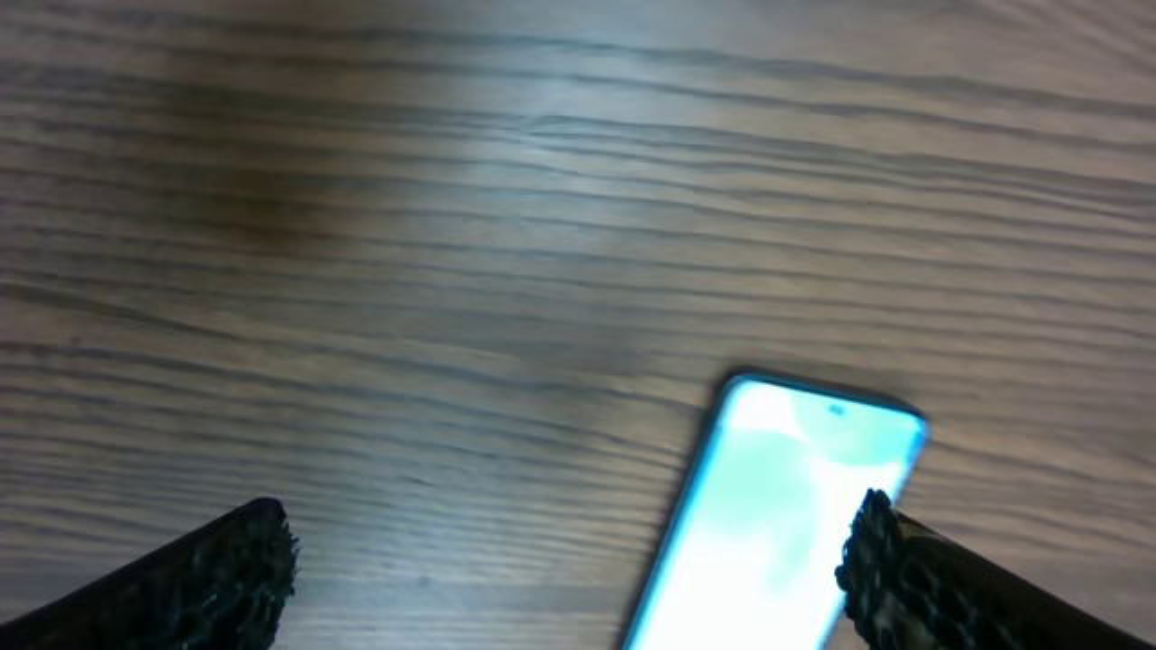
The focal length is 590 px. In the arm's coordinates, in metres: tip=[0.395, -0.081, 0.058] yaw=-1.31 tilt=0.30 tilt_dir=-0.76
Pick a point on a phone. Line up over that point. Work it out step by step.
Phone: pixel (808, 441)
Where the gripper would land: (513, 382)
Error right in the image: about 0.088 m
Error up in the image: about -0.024 m
Image right, in the arm's axes = (cos(yaw), sin(yaw)) = (cos(-1.31), sin(-1.31)) = (0.258, -0.966)
Image up, in the arm's axes = (-sin(yaw), cos(yaw)) = (0.966, 0.258)
Move = error right * image right + error up * image up = 0.088 * (0.258, -0.966) + (-0.024) * (0.966, 0.258) = (0.000, -0.091) m
Goal = tip + move = (0.395, -0.081) + (0.000, -0.091) = (0.395, -0.172) m
Length of the move = sqrt(0.000^2 + (-0.091)^2) = 0.091 m
Lined up already (within 0.02 m)? 0.091 >= 0.02, so no
